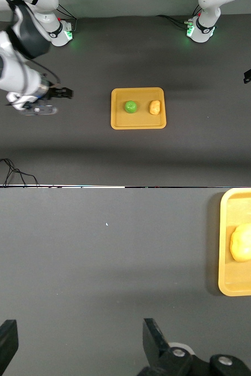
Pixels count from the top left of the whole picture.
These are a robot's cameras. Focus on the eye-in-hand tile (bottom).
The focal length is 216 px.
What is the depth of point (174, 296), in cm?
55.7
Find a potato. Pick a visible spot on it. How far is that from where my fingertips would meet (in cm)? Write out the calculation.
Where the fingertips would meet: at (81, 333), depth: about 16.4 cm
Potato: at (246, 242), depth: about 48.9 cm
Forward = object depth - fingertip depth = 48.9 - 16.4 = 32.5 cm
Right of the fingertips: about 36.0 cm
Down from the fingertips: about -8.4 cm
Distance = sqrt(forward^2 + right^2 + down^2) = sqrt(32.5^2 + 36.0^2 + (-8.4)^2) = 49.2 cm
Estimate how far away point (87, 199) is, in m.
0.524
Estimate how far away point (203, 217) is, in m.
0.528
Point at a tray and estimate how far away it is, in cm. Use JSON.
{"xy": [248, 285], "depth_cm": 54.2}
